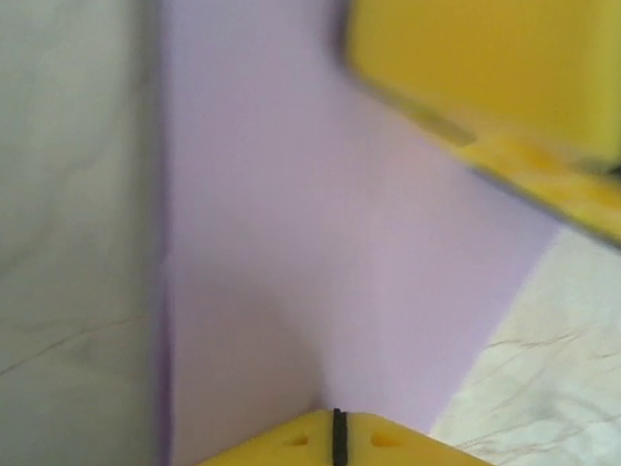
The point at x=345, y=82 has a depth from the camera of 8.4 cm.
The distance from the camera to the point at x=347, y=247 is 9.1 cm.
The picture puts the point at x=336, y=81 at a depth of 8.3 cm.
